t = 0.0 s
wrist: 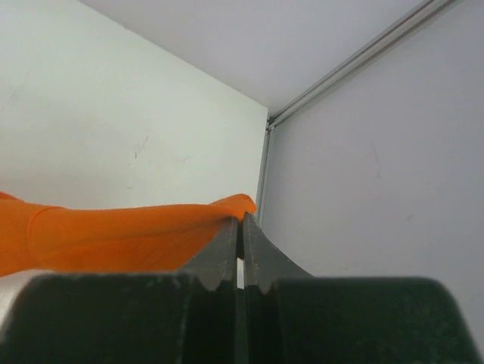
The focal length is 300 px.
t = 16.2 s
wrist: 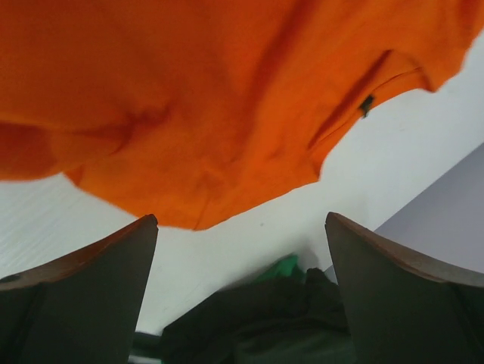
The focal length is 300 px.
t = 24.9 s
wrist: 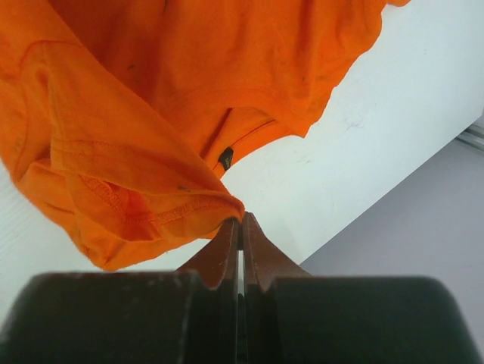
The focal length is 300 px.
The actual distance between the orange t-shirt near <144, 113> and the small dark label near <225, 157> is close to one hundred twenty-four millimetres.
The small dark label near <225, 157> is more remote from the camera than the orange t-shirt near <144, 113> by one hundred seventeen millimetres.
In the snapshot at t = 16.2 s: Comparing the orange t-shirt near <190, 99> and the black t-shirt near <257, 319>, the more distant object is the black t-shirt.
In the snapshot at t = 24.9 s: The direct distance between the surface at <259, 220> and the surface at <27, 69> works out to two hundred seventy-eight millimetres.
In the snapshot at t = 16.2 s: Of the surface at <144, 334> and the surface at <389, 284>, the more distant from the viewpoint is the surface at <144, 334>.
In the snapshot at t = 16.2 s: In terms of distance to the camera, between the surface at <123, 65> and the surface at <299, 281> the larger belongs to the surface at <299, 281>.
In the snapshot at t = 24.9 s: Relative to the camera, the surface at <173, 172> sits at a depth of one hundred sixty-nine millimetres.
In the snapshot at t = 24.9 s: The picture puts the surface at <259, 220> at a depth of three hundred seventy-nine millimetres.
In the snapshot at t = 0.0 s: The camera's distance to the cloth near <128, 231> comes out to one hundred fifty-eight millimetres.
